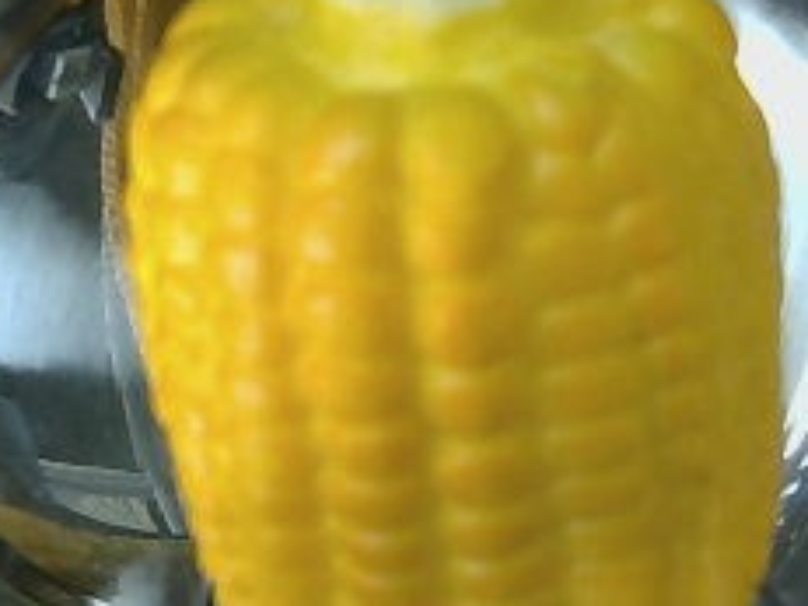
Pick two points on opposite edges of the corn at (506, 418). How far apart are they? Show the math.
Actual size ≈ 5.1 cm
Edge pixels: (162, 418), (778, 418)
Size in the image = 778 - 162 = 616 px
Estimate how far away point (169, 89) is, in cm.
12.7
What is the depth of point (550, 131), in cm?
11.8
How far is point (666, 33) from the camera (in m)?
0.125
